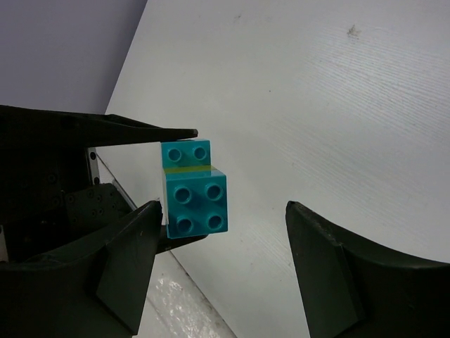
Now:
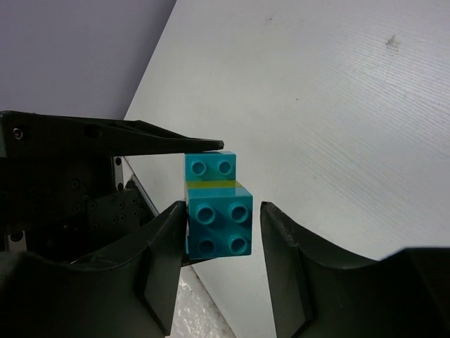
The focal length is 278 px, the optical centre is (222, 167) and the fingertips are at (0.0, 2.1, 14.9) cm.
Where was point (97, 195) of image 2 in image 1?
[74, 189]
